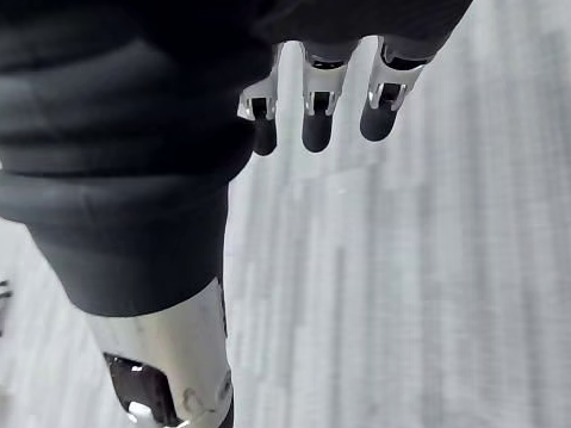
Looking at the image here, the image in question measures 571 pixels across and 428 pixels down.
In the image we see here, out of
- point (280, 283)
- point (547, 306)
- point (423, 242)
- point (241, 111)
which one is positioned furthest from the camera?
point (280, 283)

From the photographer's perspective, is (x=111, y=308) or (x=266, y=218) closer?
(x=111, y=308)

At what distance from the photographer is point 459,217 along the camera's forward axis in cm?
62.3

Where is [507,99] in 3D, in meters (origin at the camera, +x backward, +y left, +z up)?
(-0.630, -0.370, 0.191)

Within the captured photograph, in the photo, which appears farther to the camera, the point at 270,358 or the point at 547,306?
the point at 270,358

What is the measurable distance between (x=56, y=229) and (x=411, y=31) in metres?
0.082

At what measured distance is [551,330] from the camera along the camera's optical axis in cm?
50.7

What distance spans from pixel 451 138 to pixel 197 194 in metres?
0.699

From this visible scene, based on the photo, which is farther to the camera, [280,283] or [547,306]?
[280,283]

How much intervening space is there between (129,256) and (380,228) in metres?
0.687

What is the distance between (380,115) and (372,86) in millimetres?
16

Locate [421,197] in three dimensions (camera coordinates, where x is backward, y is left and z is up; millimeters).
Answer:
(-675, -247, 30)

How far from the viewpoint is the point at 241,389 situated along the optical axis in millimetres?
826

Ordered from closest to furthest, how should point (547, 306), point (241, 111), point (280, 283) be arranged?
point (241, 111) < point (547, 306) < point (280, 283)

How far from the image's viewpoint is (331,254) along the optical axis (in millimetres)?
771

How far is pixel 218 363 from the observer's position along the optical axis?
8.1 centimetres

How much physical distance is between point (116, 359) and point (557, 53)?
0.762 m

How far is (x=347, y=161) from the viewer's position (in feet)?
2.653

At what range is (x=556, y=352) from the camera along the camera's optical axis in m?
0.498

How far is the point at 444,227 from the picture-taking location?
0.635 meters

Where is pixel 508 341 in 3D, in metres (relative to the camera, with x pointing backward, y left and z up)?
(-0.534, -0.318, -0.183)

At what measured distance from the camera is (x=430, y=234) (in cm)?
64.5

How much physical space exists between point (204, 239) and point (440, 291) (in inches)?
24.44
